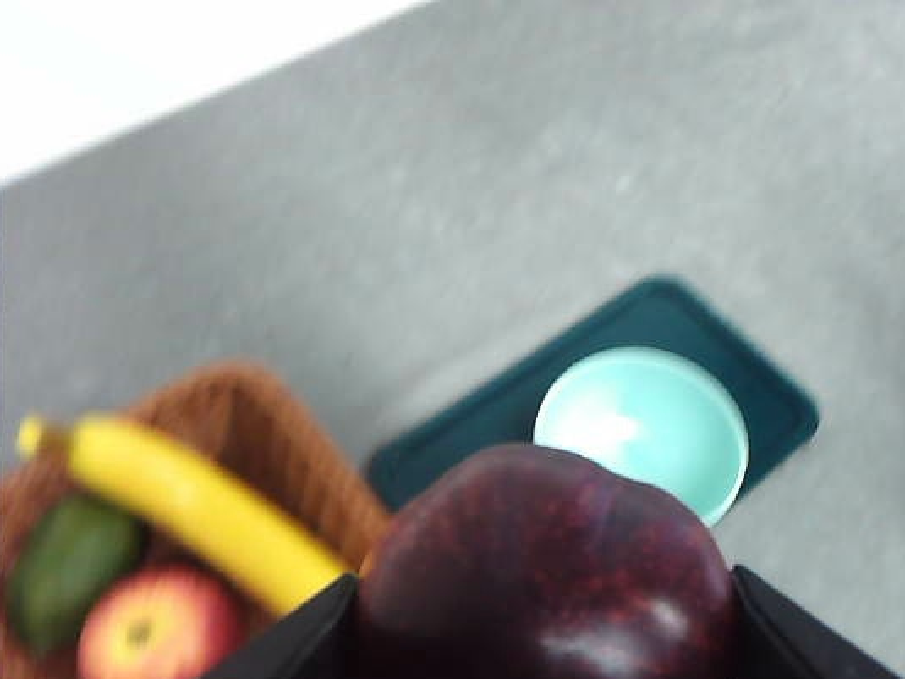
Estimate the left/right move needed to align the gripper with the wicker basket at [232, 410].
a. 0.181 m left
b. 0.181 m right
a.
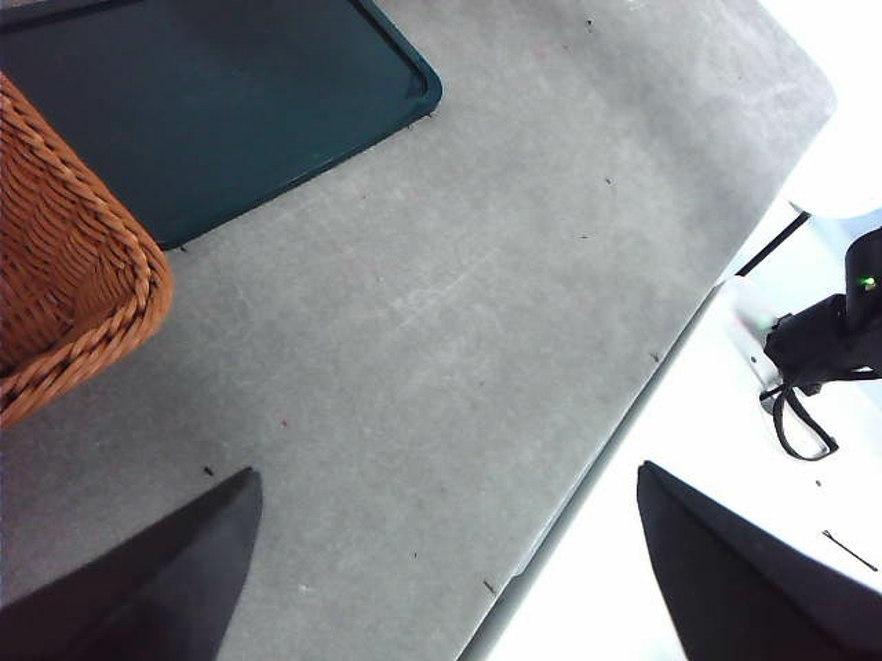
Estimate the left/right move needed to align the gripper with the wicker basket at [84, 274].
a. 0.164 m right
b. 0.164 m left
b.
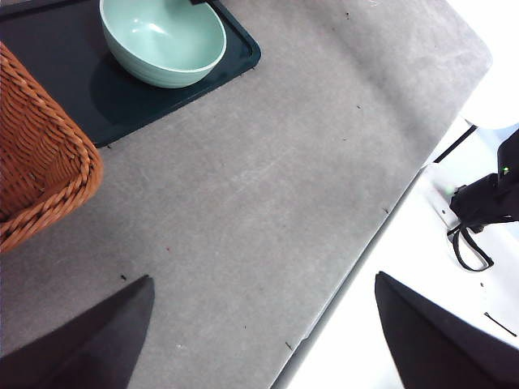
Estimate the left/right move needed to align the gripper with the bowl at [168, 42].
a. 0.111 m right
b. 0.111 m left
b.
